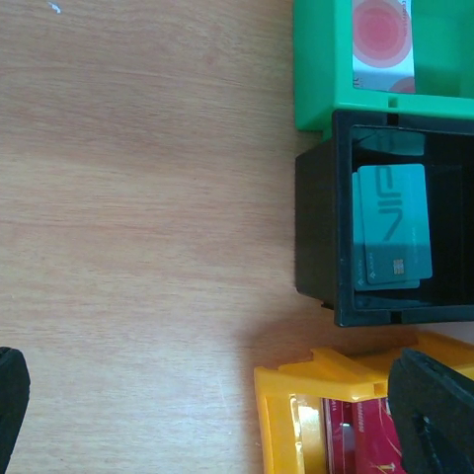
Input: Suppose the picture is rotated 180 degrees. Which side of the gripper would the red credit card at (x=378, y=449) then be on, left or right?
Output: left
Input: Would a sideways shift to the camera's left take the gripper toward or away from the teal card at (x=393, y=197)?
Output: away from
